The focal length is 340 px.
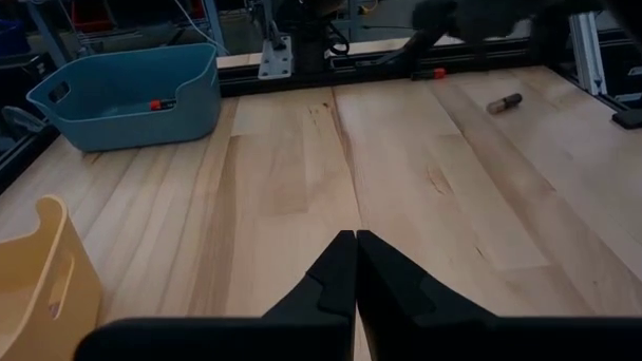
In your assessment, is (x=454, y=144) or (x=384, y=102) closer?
(x=454, y=144)

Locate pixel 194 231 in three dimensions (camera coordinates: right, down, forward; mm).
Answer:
(-115, 47, 311)

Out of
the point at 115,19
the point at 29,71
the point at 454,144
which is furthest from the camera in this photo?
the point at 115,19

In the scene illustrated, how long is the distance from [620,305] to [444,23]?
12.49 inches

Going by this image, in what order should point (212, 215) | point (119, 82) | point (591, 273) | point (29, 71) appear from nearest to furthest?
point (591, 273), point (212, 215), point (119, 82), point (29, 71)

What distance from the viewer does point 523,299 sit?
0.235m

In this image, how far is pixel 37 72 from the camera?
1830 mm

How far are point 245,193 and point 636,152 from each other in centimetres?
40.5

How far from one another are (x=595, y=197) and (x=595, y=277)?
9.4 centimetres

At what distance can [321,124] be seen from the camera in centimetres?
44.2

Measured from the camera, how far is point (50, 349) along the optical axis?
0.585 ft

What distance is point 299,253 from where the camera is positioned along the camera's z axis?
28.2cm

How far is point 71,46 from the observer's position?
276.1 cm

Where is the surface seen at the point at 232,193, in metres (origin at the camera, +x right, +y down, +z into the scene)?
(-0.090, 0.014, 0.348)

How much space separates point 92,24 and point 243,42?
121.9cm

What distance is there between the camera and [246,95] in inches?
20.65

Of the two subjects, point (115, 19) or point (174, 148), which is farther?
point (115, 19)

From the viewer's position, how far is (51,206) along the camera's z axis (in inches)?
9.23

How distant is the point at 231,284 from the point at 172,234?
86 mm

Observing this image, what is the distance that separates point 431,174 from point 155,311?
273 millimetres

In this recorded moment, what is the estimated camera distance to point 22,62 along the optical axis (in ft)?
5.890

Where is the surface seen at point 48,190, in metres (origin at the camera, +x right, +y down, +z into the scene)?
(-0.304, 0.011, 0.377)
